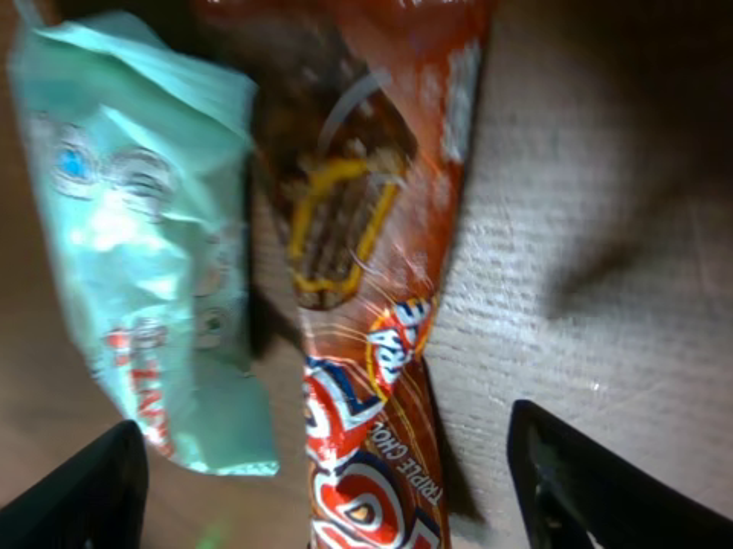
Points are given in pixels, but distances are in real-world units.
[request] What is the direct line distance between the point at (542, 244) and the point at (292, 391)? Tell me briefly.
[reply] About 3.6 inches apart.
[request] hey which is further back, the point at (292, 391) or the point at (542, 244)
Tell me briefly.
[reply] The point at (292, 391).
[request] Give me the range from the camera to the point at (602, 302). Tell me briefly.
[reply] Estimated at 4.1 inches.
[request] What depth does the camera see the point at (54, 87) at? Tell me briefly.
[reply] Around 3.6 inches.
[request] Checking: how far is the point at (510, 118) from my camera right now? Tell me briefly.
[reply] Roughly 3.6 inches.
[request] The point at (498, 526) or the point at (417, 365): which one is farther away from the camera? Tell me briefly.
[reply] The point at (498, 526).
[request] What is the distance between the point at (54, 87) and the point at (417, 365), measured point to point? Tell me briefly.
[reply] Close to 4.0 inches.
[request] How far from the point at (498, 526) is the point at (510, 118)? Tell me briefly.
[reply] Looks like 4.7 inches.
